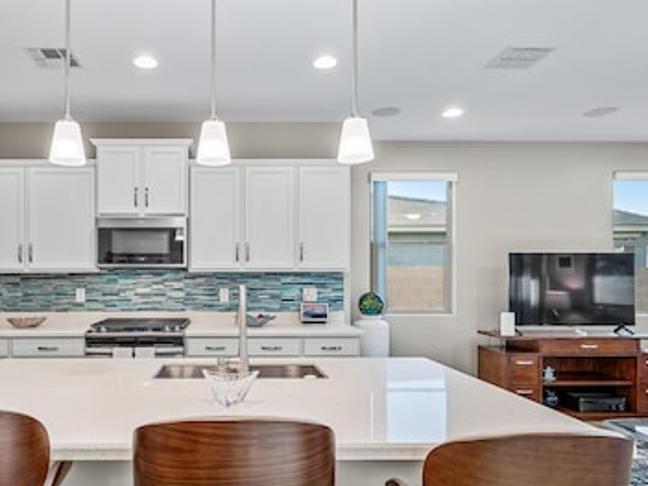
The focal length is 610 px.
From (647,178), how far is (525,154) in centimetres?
117

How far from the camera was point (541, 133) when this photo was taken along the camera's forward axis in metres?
5.83

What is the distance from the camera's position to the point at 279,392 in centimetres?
208

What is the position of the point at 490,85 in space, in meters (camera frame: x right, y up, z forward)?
(1.08, 1.04, 4.35)

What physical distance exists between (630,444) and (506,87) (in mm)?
3407

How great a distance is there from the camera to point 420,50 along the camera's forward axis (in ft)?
12.0

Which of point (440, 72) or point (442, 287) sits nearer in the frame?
point (440, 72)

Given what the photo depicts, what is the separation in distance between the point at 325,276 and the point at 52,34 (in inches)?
113

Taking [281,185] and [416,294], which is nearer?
[281,185]

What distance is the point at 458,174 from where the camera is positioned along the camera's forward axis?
5924 millimetres

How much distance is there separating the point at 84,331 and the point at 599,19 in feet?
11.7

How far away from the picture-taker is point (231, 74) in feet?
12.8

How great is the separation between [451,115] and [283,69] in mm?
1717

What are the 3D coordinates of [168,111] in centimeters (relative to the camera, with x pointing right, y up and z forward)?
(-123, 103, 470)

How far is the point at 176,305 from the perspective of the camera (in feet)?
16.1

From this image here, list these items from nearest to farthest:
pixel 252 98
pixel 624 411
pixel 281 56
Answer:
pixel 281 56
pixel 252 98
pixel 624 411

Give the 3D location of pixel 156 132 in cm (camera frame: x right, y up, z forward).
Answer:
(-143, 94, 503)

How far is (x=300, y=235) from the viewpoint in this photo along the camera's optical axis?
480cm

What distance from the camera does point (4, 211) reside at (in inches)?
174

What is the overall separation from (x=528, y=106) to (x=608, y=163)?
174 centimetres

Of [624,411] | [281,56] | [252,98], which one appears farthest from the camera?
[624,411]

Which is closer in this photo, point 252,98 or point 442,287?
point 252,98

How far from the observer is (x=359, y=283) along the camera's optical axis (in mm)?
5562
